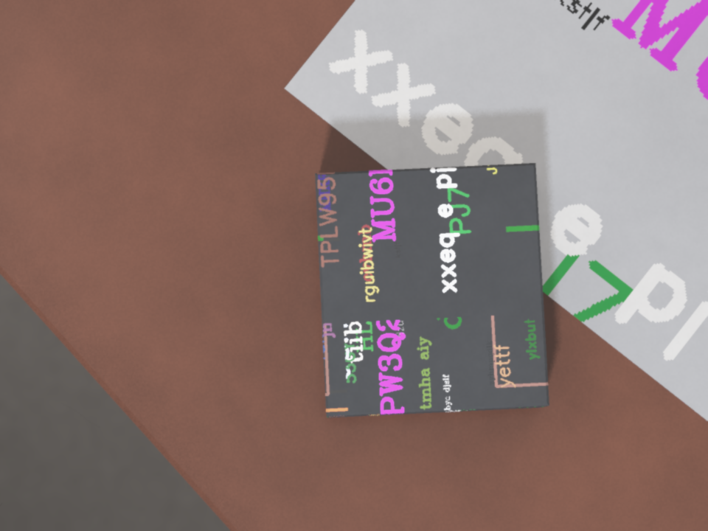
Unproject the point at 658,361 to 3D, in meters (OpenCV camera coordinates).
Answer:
(0.104, 0.033, 0.698)

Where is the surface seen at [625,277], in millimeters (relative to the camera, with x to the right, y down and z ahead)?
(93, 4, 701)

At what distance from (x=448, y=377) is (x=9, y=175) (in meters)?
0.17

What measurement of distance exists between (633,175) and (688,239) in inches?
1.13

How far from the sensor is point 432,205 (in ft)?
2.21

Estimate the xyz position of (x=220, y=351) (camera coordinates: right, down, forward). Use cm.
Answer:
(-4.6, 2.9, 69.9)

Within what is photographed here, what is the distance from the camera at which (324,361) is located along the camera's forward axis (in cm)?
66.9

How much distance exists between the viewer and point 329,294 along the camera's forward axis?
2.199ft

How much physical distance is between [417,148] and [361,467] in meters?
0.11

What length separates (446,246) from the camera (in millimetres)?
672

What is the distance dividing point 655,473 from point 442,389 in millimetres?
85

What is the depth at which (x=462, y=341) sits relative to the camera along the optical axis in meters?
0.67

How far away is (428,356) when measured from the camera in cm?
66.8

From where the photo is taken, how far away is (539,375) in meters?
0.67

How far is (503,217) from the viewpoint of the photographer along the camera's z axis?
67.3 cm

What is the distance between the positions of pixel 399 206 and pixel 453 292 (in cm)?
3.3

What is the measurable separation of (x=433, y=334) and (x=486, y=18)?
0.12 m

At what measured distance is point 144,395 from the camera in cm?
69.7
